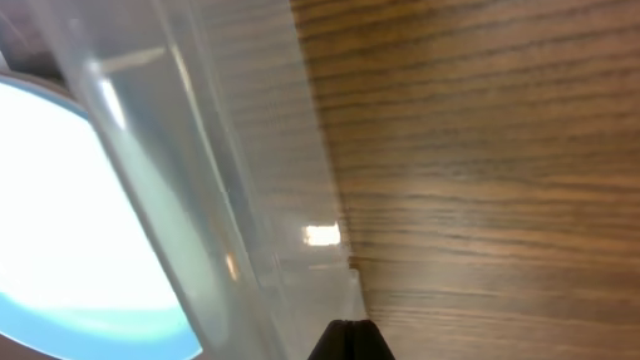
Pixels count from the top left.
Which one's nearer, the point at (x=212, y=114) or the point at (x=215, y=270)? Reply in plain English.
Going with the point at (x=212, y=114).
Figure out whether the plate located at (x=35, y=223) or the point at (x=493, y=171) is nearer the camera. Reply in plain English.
The point at (x=493, y=171) is in front.
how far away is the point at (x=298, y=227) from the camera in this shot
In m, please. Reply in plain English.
Its depth is about 0.218m.
